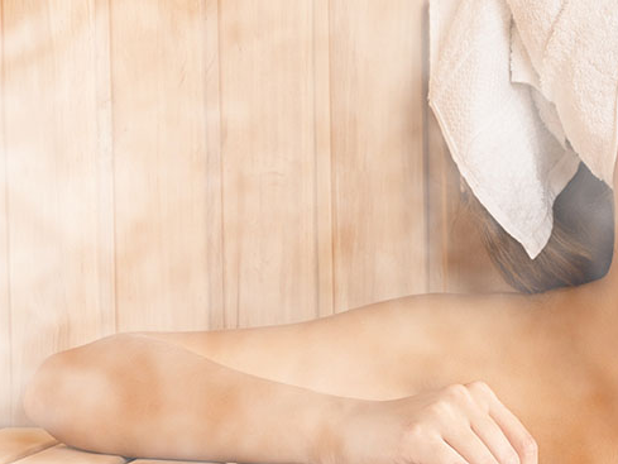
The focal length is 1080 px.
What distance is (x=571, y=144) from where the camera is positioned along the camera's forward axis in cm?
120

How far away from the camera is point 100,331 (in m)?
1.44

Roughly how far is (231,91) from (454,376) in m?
0.46

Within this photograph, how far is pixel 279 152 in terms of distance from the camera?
1.37m

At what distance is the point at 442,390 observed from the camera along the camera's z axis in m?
0.94

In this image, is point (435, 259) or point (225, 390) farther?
point (435, 259)

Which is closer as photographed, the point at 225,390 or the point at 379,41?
the point at 225,390

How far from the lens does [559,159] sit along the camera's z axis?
125 centimetres

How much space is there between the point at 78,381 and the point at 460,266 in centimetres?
48

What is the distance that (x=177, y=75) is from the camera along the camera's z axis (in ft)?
4.57

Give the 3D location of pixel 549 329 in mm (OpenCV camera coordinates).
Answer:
(276, 112, 1232)

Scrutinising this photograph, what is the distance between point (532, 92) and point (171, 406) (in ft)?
1.74

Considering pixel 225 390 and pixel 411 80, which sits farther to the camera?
pixel 411 80

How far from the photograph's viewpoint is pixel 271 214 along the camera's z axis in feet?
4.53

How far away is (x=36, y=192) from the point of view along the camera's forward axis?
4.75 feet

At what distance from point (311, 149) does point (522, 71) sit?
300 millimetres

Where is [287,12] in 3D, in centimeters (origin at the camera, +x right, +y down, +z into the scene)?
(-3, -28, 136)

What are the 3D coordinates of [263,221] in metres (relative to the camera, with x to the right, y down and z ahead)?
(-0.06, -0.01, 1.38)

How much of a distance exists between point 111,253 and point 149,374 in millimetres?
360

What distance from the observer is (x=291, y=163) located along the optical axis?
4.50ft

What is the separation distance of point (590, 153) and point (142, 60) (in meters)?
0.60
